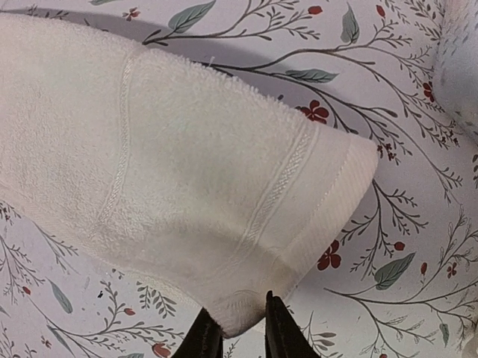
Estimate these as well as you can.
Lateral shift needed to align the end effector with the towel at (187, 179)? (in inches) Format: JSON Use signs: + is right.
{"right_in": -1.0}

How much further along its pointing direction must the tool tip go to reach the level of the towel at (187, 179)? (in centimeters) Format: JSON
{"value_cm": 4.2}

